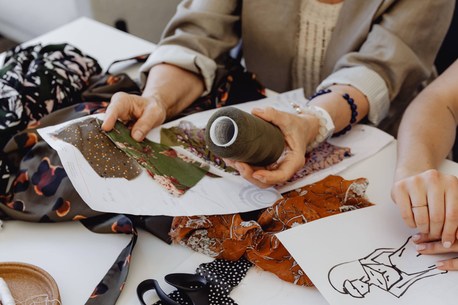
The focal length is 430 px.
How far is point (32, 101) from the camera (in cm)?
63.0
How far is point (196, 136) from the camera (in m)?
0.608
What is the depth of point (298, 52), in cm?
82.2
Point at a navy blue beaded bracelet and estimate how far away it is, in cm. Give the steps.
Position in the image: (351, 107)
Edges: (324, 90), (352, 123)
Size in pixels = √((352 − 324)² + (123 − 90)²) = 43 px
Actual size ≈ 6.5 cm
Distance = focal length × actual size / size in pixels = 430 × 6.5 / 43 = 65.0 cm
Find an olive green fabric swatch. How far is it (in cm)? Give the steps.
Position in the image: (159, 160)
Edges: (97, 121), (197, 182)
Size in pixels = √((197 − 97)² + (182 − 121)²) = 117 px
Actual size ≈ 14.9 cm
Distance = focal length × actual size / size in pixels = 430 × 14.9 / 117 = 54.8 cm
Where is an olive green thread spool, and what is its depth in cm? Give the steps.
Position in the image: (243, 137)
Edges: (207, 125), (283, 150)
Size in pixels = √((283 − 207)² + (150 − 125)²) = 80 px
Actual size ≈ 8.9 cm
Distance = focal length × actual size / size in pixels = 430 × 8.9 / 80 = 47.8 cm
